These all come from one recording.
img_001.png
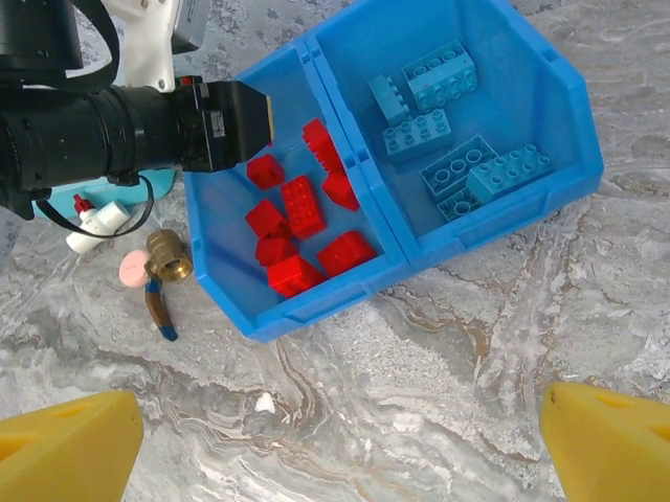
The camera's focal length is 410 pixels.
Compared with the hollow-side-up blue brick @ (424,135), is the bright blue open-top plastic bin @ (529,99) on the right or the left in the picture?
right
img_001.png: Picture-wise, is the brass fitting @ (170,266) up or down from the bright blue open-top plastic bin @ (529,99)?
down
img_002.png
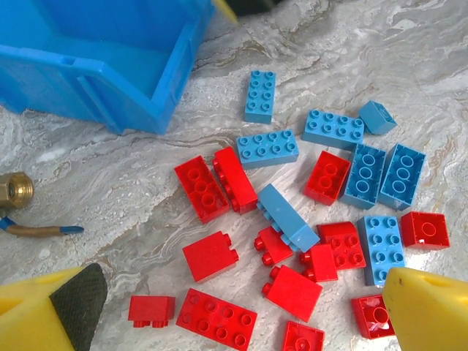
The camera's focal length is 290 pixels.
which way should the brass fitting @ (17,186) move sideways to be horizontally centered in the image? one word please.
right
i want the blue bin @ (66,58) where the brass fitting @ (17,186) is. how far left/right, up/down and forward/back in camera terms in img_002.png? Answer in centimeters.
left 8.6, then down 11.1, then forward 5.7
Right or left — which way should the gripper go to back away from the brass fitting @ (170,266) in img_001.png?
right
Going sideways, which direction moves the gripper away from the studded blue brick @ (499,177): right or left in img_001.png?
left
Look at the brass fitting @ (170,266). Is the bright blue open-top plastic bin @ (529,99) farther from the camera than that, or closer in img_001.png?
closer
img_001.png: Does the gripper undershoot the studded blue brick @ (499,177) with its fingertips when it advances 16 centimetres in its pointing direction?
Yes
